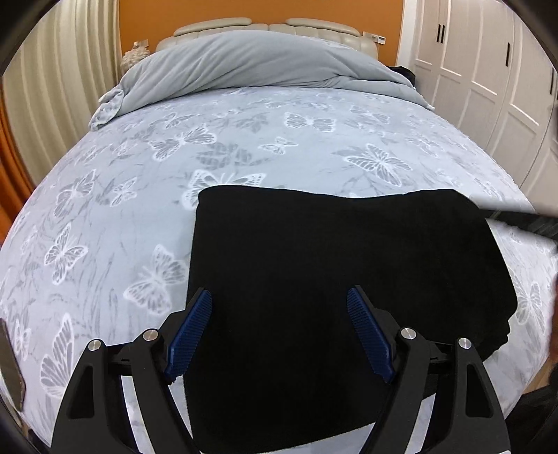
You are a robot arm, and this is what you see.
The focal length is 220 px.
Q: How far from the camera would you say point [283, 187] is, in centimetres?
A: About 28.4 cm.
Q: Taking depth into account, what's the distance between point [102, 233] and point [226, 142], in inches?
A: Best guess: 10.6 in.
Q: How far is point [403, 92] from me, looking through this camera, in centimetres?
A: Roughly 85.2 cm.
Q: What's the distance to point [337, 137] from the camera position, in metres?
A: About 0.404 m.
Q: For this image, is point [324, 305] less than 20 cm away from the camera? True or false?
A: True
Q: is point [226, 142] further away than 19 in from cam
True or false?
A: False
